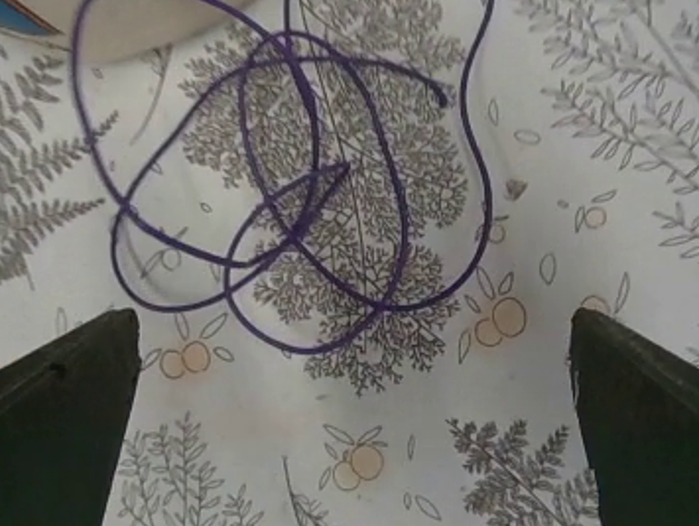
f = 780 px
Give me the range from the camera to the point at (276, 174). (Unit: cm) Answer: Somewhere near 23.8 cm.
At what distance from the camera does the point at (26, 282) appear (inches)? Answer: Approximately 9.9 in.
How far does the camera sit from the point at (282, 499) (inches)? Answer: It's roughly 9.3 in from the lens.
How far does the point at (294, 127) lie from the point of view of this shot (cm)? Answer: 23.7 cm.
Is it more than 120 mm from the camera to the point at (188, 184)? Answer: Yes.
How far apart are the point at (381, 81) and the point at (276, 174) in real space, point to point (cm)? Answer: My estimate is 4.3 cm.
